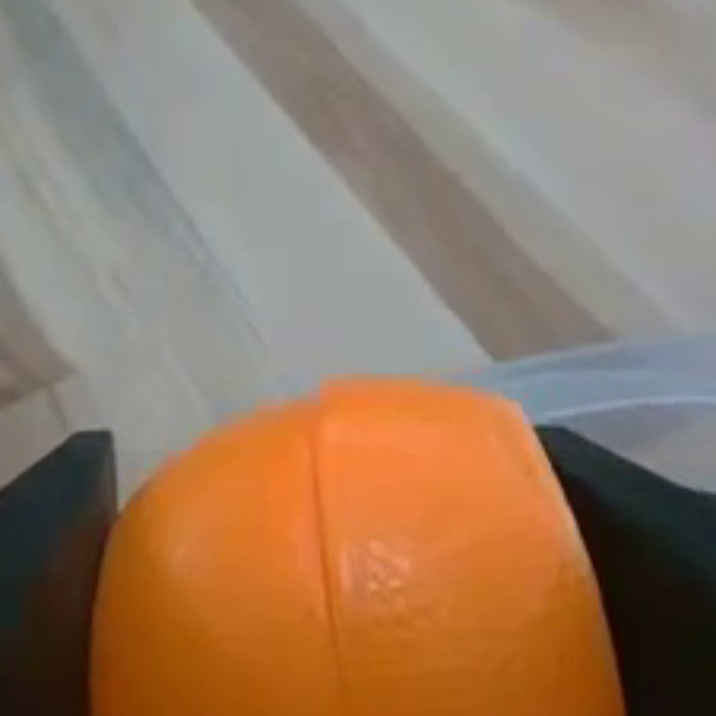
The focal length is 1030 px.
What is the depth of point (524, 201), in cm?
28.2
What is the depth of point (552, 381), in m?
0.205
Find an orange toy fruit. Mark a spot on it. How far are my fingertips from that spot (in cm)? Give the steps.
Where the fingertips would meet: at (324, 468), depth ≈ 10.9 cm
Orange toy fruit: at (356, 682), depth ≈ 7.4 cm
Ahead = object depth - fingertip depth = 7.4 - 10.9 = -3.5 cm
Right of the fingertips ≈ -0.1 cm
Down from the fingertips ≈ 1.0 cm
Total distance = √(ahead² + right² + down²) = √((-3.5)² + (-0.1)² + 1.0²) = 3.6 cm
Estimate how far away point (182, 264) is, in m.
0.282
